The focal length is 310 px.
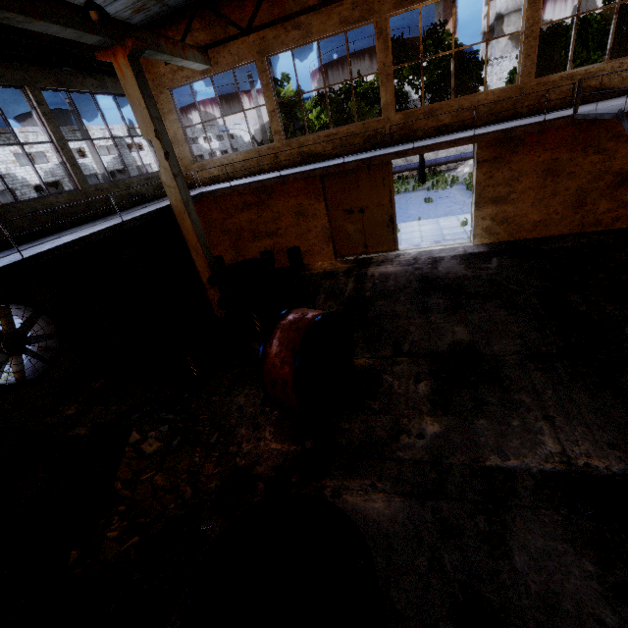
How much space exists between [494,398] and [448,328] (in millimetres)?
2482

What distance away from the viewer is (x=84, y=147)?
33281mm

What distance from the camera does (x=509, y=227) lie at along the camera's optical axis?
11.8 meters

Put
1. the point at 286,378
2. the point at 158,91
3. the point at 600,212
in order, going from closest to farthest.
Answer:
the point at 286,378, the point at 600,212, the point at 158,91

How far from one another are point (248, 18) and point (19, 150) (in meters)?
29.7

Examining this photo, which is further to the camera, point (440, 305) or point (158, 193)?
point (158, 193)

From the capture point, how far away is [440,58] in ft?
70.9

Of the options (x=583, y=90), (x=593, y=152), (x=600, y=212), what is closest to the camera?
(x=583, y=90)

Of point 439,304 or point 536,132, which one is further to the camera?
point 536,132

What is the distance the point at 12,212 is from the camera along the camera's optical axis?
7.84 meters

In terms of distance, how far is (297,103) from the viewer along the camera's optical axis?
24906 millimetres

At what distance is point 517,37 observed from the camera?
32.8 m

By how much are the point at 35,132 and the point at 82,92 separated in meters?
28.2

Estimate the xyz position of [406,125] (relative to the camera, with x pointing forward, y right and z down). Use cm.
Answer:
(1084, 320, -652)

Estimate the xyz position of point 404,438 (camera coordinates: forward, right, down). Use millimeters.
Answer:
(5555, 1606, 2196)

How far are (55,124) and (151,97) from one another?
10.2ft

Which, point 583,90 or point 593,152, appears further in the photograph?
point 593,152

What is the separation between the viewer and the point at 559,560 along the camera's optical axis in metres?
3.71

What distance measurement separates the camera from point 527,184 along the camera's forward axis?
10953 millimetres

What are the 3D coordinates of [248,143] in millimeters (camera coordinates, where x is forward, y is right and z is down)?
(69062, -14352, -37445)

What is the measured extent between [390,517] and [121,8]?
49.9 ft

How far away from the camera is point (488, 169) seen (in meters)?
11.0

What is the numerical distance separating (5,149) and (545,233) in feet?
129
